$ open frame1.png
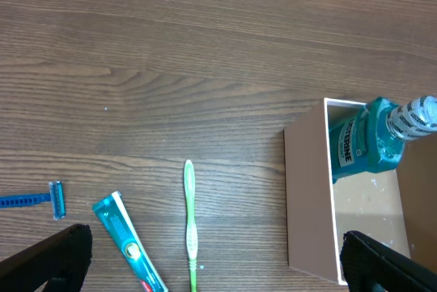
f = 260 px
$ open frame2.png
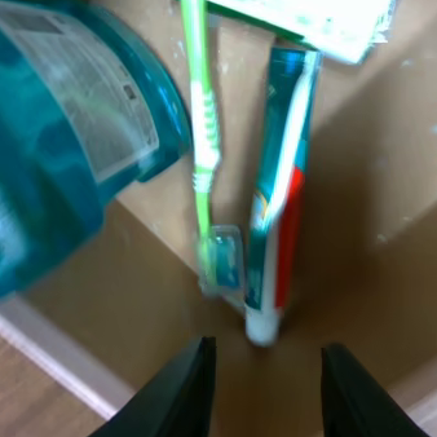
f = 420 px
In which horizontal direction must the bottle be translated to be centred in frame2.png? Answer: right
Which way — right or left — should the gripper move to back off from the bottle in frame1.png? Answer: left
